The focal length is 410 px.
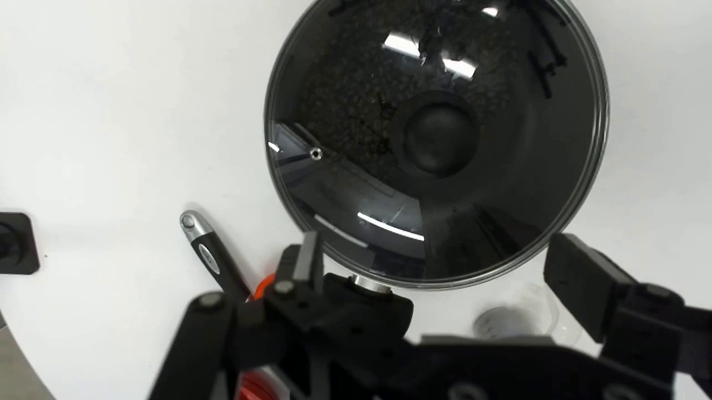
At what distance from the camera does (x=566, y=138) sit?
313 millimetres

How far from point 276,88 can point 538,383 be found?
295mm

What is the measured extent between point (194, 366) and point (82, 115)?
456mm

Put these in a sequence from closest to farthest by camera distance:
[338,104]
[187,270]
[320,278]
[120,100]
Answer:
[320,278] → [338,104] → [120,100] → [187,270]

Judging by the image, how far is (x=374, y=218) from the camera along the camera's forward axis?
403mm

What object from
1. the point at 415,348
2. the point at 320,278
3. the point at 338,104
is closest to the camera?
the point at 415,348

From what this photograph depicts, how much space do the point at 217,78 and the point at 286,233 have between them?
179 mm

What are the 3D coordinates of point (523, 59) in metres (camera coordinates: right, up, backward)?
(0.140, 0.118, -0.343)

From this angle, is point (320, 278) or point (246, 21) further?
point (246, 21)

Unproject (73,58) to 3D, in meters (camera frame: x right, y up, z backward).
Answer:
(-0.294, 0.148, -0.424)

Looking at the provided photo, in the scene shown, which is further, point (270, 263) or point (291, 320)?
point (270, 263)

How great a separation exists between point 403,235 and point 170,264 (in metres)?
0.279

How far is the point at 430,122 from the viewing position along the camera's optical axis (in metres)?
0.395

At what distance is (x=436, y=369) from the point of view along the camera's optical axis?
0.258 feet

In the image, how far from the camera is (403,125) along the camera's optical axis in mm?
397

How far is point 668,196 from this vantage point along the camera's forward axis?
0.414 metres

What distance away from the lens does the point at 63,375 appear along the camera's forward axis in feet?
1.756

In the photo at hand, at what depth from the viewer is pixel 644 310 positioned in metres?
0.105

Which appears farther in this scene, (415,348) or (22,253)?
(22,253)

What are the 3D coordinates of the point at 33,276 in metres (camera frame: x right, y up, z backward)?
(-0.396, -0.094, -0.501)

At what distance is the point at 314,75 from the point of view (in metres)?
0.378

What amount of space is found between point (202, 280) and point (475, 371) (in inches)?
17.69

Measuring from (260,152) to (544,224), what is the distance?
284mm
